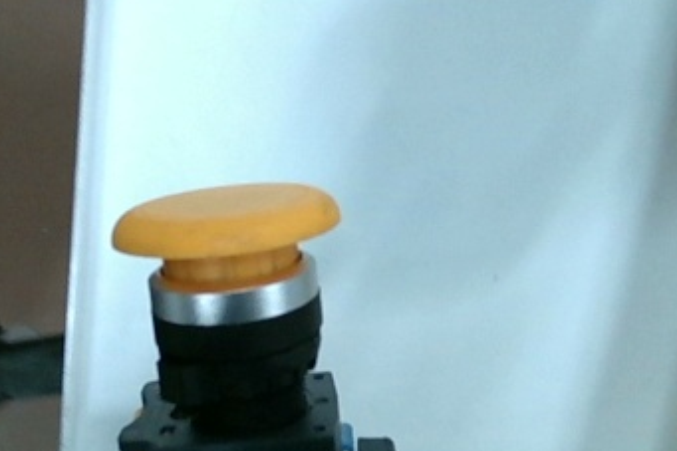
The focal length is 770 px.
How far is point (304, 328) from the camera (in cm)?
13.0
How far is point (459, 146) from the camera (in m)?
0.226
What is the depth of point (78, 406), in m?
0.229
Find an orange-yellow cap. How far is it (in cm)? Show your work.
Pixel: (223, 239)
Edges: (118, 250), (333, 226)
Span in the image = √((333 − 118)² + (250 − 226)²) = 216 px
True span ≈ 3.6 cm
Depth = focal length × true span ÷ span in the image = 770 × 3.6 ÷ 216 = 12.8 cm
